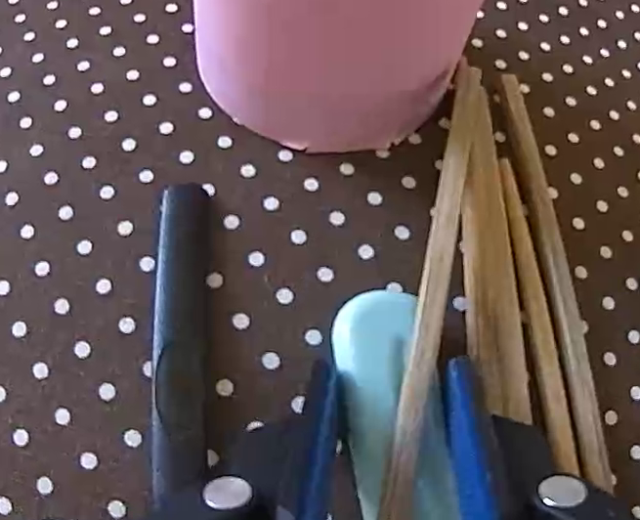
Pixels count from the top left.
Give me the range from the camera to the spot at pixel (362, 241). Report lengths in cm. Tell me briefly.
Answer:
Its depth is about 14.8 cm.
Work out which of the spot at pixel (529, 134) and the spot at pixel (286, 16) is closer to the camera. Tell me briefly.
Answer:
the spot at pixel (286, 16)
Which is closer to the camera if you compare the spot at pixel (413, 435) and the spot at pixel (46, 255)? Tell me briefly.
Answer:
The spot at pixel (413, 435) is closer to the camera.
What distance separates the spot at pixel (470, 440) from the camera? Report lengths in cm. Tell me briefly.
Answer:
The spot at pixel (470, 440) sits about 9.5 cm away.
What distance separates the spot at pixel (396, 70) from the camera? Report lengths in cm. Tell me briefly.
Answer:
Its depth is about 14.1 cm.
